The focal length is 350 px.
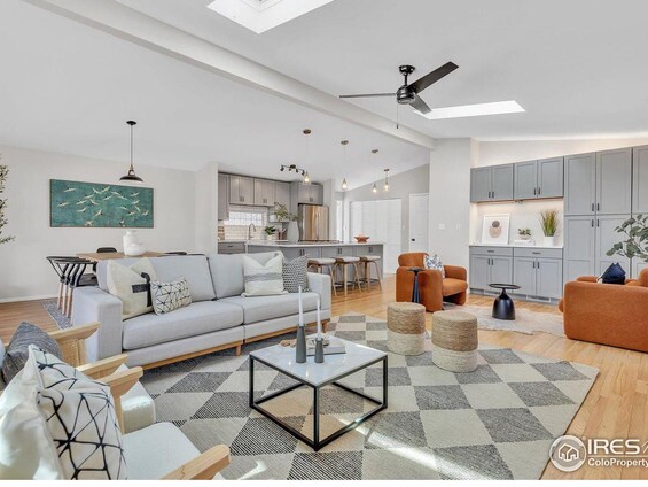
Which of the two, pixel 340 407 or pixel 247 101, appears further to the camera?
pixel 247 101

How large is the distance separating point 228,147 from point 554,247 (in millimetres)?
5734

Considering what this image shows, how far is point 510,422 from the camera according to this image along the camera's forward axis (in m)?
2.04

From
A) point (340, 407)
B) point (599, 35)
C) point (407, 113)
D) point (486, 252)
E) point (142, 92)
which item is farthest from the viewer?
point (486, 252)

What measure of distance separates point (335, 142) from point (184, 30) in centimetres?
398

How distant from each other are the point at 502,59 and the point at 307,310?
3072 millimetres

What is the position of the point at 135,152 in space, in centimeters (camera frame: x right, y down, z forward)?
(-330, -160, 611)

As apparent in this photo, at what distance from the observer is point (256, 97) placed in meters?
4.60

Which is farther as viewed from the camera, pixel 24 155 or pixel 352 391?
pixel 24 155

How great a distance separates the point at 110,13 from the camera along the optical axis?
264 centimetres

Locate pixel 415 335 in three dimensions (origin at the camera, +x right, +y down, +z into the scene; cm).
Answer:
(82, 83, 310)

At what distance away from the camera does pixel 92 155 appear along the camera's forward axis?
19.9ft

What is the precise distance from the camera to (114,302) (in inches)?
95.6

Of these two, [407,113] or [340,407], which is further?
[407,113]

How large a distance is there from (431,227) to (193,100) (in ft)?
15.3

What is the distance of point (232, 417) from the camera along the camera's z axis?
2077mm

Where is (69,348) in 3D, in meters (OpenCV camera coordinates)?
(-1.40, 0.58, 1.90)

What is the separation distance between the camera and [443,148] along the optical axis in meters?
6.54

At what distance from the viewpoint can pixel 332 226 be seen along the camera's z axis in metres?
9.35

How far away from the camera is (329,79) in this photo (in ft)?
13.2

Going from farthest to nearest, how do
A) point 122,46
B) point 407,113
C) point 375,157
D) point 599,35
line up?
point 375,157
point 407,113
point 122,46
point 599,35

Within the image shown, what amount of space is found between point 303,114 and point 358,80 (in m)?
1.46

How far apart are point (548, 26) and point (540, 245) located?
3998 mm
